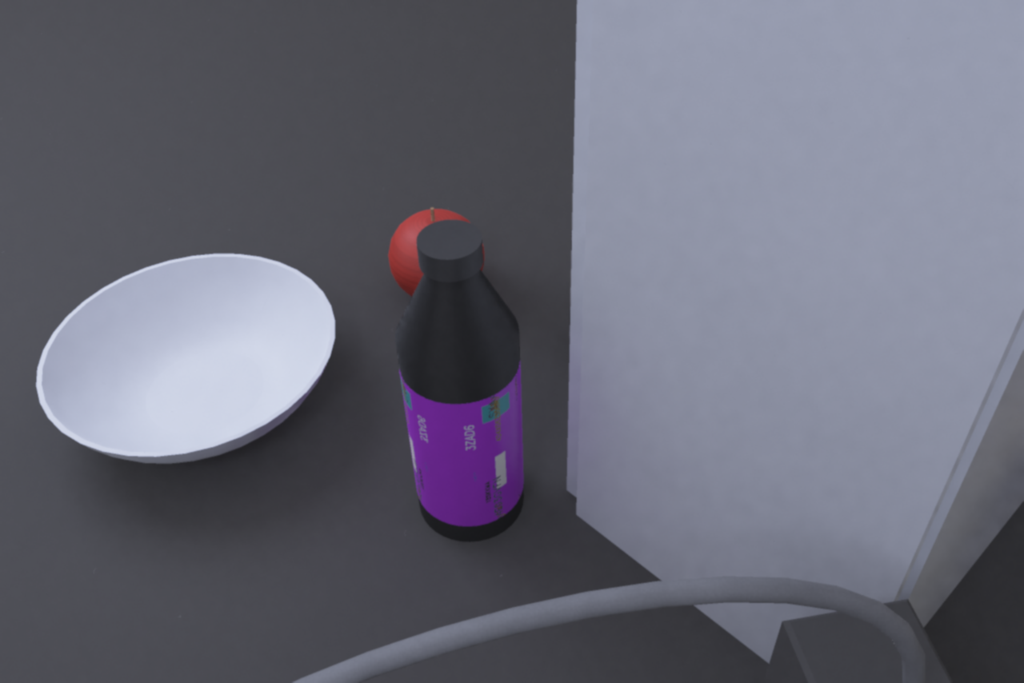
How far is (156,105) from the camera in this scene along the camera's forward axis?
92.0 cm

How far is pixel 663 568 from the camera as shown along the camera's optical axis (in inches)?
20.75

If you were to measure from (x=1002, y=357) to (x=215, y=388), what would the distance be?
1.588 feet

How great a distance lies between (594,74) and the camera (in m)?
0.376

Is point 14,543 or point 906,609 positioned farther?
point 14,543

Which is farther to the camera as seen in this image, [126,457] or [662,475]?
[126,457]

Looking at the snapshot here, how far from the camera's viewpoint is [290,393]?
628mm

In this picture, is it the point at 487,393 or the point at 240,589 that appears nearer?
the point at 487,393

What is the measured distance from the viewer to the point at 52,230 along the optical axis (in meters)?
0.782

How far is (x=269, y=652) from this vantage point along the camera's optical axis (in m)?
0.510

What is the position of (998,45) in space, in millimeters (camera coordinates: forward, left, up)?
(261, -129, 78)

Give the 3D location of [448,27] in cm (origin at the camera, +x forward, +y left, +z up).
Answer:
(102.3, 6.6, 32.6)

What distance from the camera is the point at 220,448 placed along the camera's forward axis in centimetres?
55.9

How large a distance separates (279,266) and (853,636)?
0.446m

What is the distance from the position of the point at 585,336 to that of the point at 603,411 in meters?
0.045

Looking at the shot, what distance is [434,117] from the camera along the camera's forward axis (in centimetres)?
89.2

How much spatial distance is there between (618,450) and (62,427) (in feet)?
1.048
